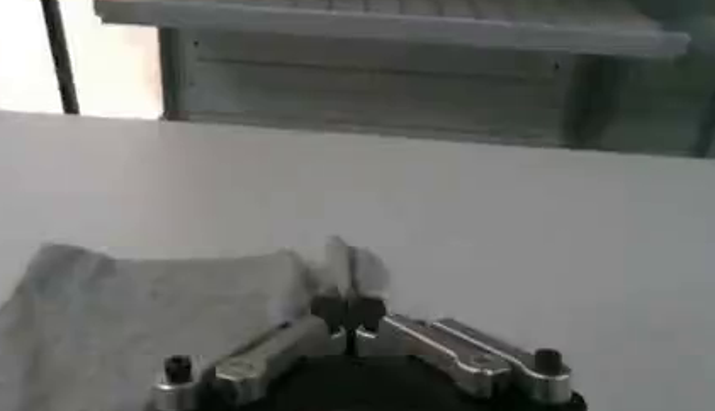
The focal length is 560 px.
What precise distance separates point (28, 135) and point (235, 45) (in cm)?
86.5

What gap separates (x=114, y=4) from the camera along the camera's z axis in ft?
2.735

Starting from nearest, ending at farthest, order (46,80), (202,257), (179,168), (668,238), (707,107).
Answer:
(202,257) → (668,238) → (179,168) → (707,107) → (46,80)

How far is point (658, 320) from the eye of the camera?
0.228 m

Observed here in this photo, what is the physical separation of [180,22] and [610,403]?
82.3cm

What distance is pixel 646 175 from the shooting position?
0.322m

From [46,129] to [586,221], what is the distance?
31.3 cm

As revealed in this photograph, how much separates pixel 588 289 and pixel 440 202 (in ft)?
0.269

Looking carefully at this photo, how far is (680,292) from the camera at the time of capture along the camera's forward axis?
0.243 metres

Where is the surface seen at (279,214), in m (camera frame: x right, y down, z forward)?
(-0.039, 0.004, 0.274)

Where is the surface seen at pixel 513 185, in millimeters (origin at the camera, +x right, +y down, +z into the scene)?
(83, -11, 307)

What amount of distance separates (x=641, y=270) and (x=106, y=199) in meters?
0.254

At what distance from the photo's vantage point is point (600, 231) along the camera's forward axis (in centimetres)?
27.6

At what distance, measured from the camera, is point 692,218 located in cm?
29.0

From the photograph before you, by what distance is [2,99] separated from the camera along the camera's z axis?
162.2 centimetres

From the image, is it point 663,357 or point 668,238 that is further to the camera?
point 668,238

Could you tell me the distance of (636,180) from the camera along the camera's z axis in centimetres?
31.8

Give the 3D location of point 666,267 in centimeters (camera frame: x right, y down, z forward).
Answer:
(13.7, 2.7, 25.6)

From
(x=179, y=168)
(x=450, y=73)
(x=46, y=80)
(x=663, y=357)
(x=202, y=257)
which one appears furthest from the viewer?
(x=46, y=80)

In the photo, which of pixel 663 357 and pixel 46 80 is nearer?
pixel 663 357

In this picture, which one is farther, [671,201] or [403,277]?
[671,201]

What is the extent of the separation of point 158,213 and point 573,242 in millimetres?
198

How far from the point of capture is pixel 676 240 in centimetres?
27.3
